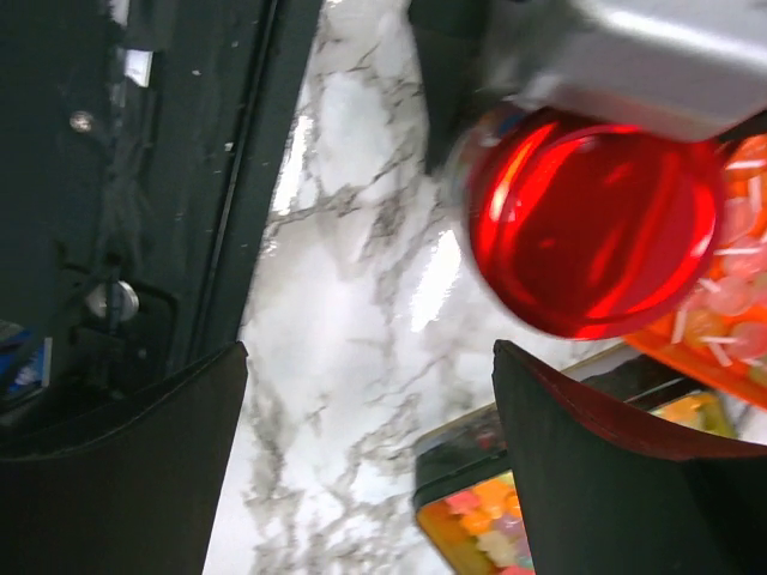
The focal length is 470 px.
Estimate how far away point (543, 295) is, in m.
0.120
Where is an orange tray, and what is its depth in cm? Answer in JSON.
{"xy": [686, 362], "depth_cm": 22.8}
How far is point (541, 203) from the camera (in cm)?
11.3
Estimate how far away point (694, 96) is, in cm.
7.5
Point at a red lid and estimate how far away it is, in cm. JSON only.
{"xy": [595, 216], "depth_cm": 11.2}
